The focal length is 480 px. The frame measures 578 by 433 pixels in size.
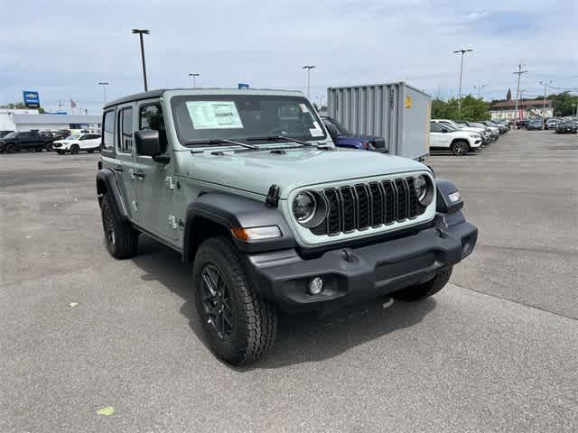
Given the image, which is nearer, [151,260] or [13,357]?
[13,357]

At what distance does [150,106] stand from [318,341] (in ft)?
8.76

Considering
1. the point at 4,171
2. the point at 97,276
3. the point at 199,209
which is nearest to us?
the point at 199,209

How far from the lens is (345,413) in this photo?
2816 millimetres

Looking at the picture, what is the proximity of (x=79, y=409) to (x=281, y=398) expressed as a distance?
123cm

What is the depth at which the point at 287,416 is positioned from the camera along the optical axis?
2.81 m

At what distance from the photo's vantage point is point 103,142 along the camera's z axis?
6359 mm

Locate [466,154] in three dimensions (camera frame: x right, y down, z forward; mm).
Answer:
(8845, -3083, 23953)

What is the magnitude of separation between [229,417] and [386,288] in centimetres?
127

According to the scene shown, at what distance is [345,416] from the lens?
2791 mm

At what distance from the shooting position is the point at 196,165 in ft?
12.6

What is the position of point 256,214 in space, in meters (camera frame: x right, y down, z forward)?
(-0.20, -0.01, 2.96)

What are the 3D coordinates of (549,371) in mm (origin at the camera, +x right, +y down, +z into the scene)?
(1733, 1030, 3197)

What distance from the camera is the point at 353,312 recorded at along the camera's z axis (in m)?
4.25

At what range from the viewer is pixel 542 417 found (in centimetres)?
272

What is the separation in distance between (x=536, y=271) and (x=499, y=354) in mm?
2191

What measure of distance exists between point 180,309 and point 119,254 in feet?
6.65

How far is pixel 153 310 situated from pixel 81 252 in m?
2.77

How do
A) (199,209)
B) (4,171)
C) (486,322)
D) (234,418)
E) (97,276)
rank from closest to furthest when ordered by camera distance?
(234,418)
(199,209)
(486,322)
(97,276)
(4,171)

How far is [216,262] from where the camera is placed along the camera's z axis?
326 centimetres

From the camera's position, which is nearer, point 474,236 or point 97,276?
point 474,236

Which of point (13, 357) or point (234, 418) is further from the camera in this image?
point (13, 357)

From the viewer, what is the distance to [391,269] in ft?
10.4
